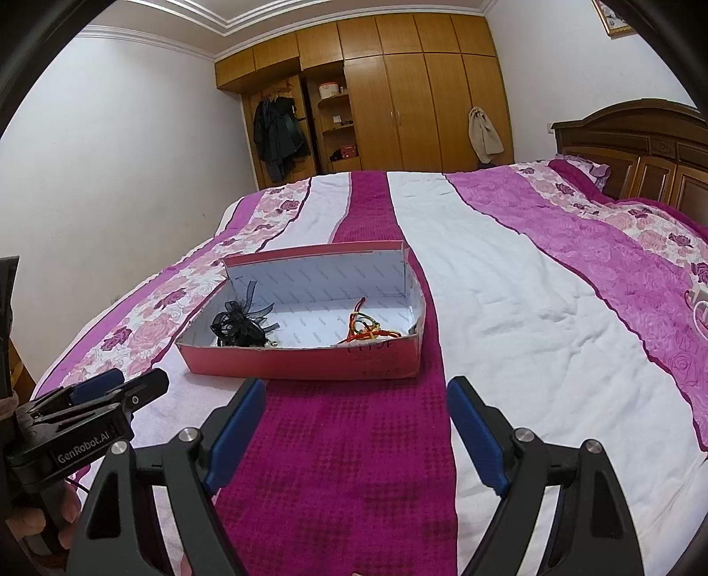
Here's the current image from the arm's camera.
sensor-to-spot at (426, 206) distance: 35.6 inches
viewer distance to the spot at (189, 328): 11.5 inches
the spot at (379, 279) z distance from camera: 14.6 inches
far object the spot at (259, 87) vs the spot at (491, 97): The spot at (259, 87)
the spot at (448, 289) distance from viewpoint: 14.4 inches
